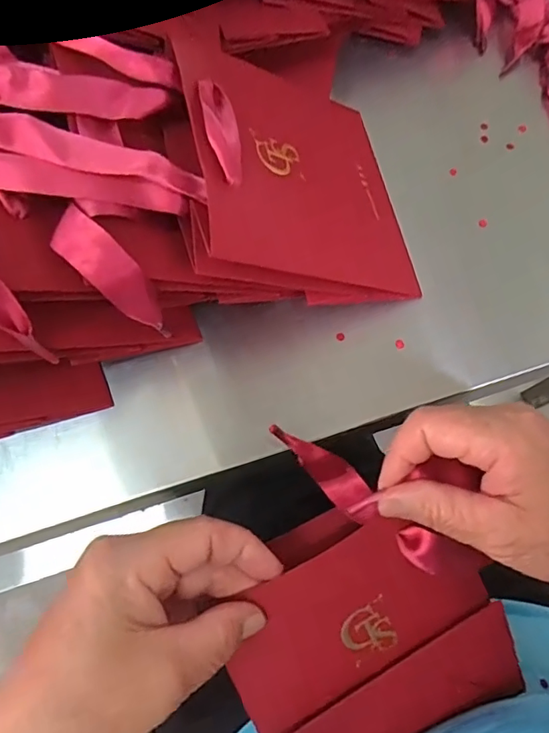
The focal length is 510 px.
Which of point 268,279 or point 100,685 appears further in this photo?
point 268,279

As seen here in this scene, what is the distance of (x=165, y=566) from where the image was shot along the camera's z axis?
20.3 cm

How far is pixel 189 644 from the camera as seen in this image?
7.87 inches

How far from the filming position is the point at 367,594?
25.2cm

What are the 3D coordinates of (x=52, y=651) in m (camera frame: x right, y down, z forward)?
(-0.079, 0.102, 0.182)

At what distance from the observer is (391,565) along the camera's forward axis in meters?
0.250

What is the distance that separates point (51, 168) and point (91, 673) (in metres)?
0.198

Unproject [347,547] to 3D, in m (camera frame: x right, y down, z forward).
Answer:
(0.036, 0.089, 0.251)

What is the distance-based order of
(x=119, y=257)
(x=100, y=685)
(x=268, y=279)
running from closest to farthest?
(x=100, y=685)
(x=119, y=257)
(x=268, y=279)

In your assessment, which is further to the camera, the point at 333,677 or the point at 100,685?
the point at 333,677

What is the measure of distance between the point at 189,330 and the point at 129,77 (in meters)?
0.128

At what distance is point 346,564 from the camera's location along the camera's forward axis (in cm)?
25.2

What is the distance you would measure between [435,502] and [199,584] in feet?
0.369

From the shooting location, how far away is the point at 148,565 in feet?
0.654

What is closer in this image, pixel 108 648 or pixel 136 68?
pixel 108 648

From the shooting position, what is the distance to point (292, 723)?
0.246 metres

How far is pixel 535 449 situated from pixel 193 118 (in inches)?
8.16

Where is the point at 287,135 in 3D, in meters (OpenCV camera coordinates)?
(0.007, -0.126, 0.278)

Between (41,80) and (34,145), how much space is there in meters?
0.042

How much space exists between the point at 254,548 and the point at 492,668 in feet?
0.514

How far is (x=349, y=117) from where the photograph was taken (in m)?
0.336

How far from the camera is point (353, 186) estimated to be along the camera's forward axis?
29.7 centimetres

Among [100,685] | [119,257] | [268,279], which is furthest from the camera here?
[268,279]
